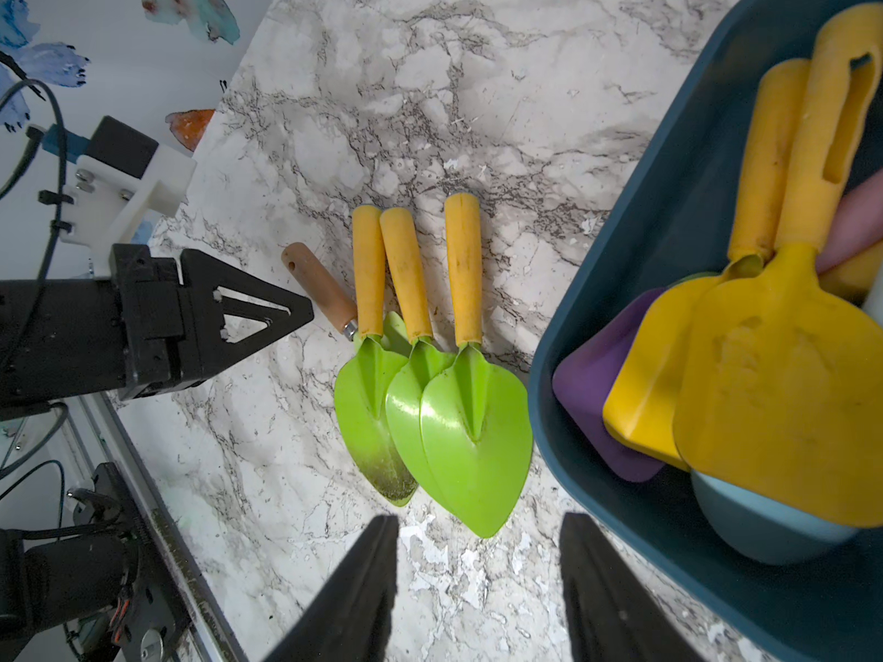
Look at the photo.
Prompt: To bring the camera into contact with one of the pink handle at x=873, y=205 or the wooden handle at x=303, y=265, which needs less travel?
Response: the pink handle

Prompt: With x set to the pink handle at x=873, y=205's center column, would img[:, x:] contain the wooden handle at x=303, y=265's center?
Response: no

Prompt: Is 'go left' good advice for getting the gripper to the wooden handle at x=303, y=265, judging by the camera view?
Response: yes

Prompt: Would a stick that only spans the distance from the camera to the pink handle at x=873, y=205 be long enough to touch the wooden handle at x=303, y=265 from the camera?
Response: no

